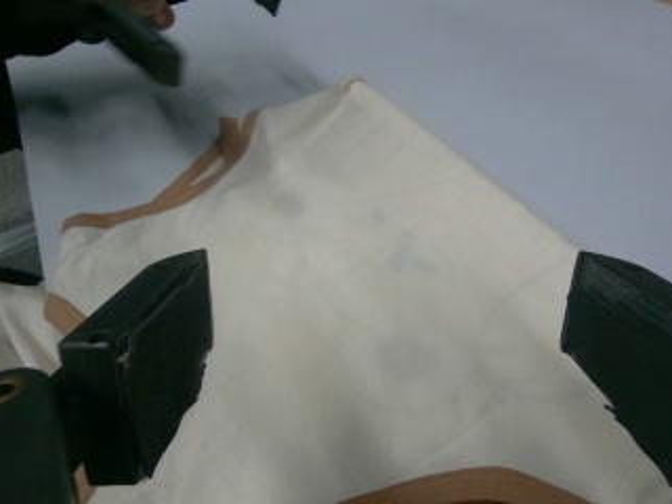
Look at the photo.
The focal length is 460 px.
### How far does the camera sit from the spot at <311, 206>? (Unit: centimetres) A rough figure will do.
about 26 centimetres

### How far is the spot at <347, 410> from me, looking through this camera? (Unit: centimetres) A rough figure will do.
about 18 centimetres

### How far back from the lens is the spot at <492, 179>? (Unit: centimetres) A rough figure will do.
about 25 centimetres

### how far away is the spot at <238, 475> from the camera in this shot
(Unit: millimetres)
about 165 millimetres

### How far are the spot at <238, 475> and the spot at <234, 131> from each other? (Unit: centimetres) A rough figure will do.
about 22 centimetres

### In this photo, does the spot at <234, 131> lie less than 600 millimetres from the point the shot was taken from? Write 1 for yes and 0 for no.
1

